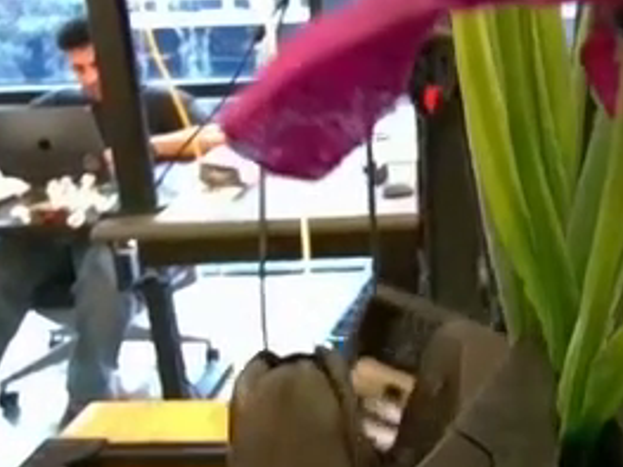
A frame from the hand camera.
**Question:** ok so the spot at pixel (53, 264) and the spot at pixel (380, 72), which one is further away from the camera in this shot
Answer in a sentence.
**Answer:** Of the spot at pixel (53, 264) and the spot at pixel (380, 72), the camera is farther from the spot at pixel (53, 264).

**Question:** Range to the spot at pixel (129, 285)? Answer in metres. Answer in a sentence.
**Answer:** From the viewpoint of this photo, the spot at pixel (129, 285) is 2.42 m away.

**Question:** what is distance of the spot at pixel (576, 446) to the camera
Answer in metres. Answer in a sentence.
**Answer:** The distance between the lens and the spot at pixel (576, 446) is 0.08 m.

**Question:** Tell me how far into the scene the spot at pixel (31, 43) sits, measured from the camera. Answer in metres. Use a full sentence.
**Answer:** The camera's distance to the spot at pixel (31, 43) comes out to 3.40 m.

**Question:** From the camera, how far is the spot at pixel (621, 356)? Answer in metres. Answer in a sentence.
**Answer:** The camera sees the spot at pixel (621, 356) at a depth of 0.08 m.

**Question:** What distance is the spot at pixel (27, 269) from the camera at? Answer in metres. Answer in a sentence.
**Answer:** In this image, the depth of the spot at pixel (27, 269) is roughly 2.46 m.

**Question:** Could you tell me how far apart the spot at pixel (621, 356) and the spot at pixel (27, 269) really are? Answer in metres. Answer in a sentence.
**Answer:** The actual distance between the spot at pixel (621, 356) and the spot at pixel (27, 269) is close to 2.52 m.

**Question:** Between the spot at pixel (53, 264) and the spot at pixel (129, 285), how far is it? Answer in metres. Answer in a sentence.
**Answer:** From the spot at pixel (129, 285) to the spot at pixel (53, 264) it is 0.22 m.

